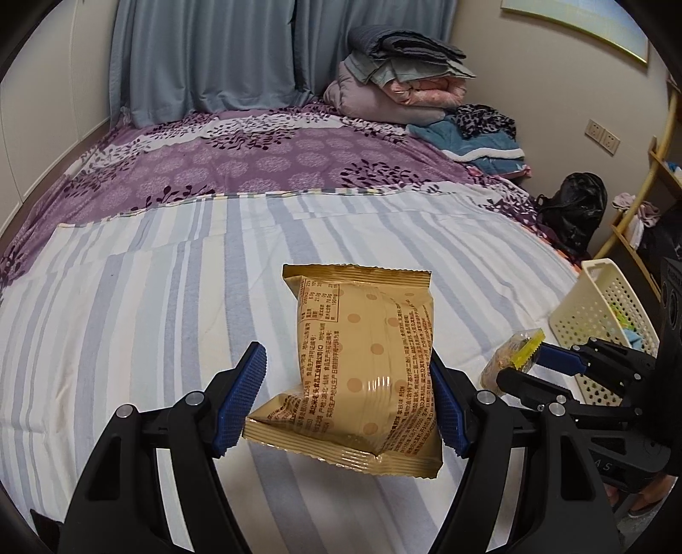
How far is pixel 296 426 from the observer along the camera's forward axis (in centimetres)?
8.2

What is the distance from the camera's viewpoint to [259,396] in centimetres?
19.5

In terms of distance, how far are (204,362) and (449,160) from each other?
1093mm

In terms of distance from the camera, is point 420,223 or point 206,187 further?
point 206,187

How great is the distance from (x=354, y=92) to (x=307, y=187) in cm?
80.7

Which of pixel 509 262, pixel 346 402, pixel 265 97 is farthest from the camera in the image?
pixel 265 97

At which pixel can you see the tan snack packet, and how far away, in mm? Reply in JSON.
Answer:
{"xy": [362, 367], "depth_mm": 86}

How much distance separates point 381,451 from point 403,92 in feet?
4.299

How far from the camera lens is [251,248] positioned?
0.331 metres

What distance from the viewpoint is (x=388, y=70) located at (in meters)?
0.876

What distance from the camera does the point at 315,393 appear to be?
0.258 feet

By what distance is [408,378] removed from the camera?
0.086 meters

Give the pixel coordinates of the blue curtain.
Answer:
[205, 56]

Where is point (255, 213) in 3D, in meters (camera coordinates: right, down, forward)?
(-0.160, -0.127, 0.479)

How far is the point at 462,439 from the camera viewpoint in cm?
5.9

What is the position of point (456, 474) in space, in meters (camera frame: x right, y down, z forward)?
(0.101, 0.166, 0.160)

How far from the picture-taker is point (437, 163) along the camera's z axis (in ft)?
2.800

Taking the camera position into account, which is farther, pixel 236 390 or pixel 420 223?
pixel 420 223

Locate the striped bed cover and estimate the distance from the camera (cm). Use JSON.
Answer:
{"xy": [141, 324], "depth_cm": 22.1}
